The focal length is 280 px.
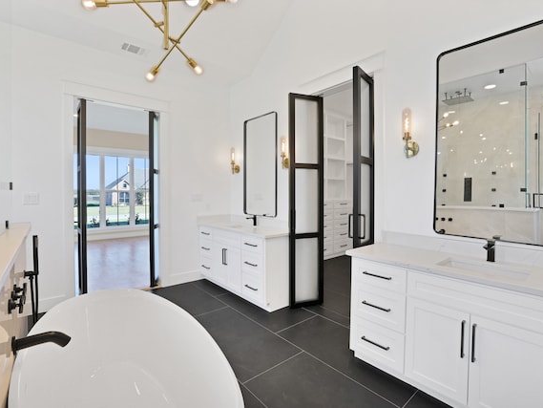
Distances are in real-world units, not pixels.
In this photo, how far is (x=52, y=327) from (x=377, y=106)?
284 centimetres

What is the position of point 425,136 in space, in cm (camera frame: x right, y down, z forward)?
(125, -55, 225)

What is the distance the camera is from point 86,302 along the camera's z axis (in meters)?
1.92

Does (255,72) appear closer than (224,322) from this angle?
No

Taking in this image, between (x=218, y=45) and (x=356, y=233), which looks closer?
(x=356, y=233)

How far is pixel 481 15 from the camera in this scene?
6.40ft

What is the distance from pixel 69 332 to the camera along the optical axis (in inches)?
66.9

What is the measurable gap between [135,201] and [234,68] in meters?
6.21

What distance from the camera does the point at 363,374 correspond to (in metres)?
2.01

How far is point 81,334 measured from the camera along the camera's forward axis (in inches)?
70.2

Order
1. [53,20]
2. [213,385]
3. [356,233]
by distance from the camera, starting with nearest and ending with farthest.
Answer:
[213,385] → [356,233] → [53,20]

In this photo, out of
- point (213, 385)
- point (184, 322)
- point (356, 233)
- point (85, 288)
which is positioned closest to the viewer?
point (213, 385)

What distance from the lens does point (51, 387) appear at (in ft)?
4.50

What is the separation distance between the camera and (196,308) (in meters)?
3.22

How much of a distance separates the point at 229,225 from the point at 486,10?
11.0 feet

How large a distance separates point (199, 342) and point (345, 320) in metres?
1.81

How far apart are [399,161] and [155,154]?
124 inches

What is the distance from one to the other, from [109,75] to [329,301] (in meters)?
3.82

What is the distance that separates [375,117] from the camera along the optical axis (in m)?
2.59

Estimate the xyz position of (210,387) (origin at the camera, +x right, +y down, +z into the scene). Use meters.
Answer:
(-0.28, 0.86, 1.33)

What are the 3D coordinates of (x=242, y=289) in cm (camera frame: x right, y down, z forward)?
(-33, 102, 337)

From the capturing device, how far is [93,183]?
798cm

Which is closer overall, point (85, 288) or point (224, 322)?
point (224, 322)
